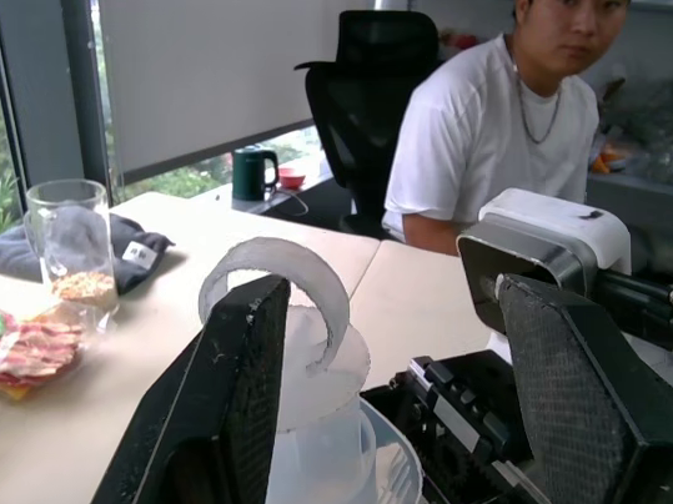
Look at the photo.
distance from camera to the seated person at 508,139: 914 mm.
distance from camera to the surface at 269,310: 88 mm.
distance from camera to the surface at 547,90: 920 mm.
distance from camera to the surface at 78,336: 400 mm.
distance from camera to the surface at 126,228: 554 mm.
distance from camera to the surface at 24,19: 861 mm.
